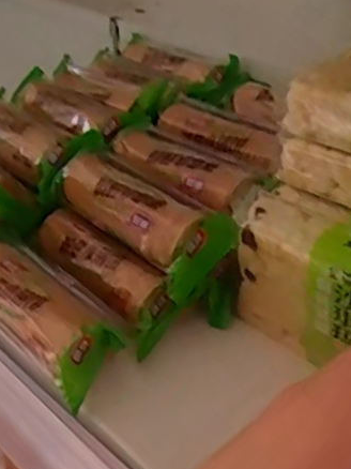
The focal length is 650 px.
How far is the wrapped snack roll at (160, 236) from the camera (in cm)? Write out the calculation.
Edges: (78, 154), (210, 274)
Physical span ≈ 11.2 cm
Span in the image = sqrt((210 - 78)^2 + (274 - 154)^2) = 178 px
Depth = focal length * physical span / span in the image = 650 * 11.2 / 178 = 40.9 cm
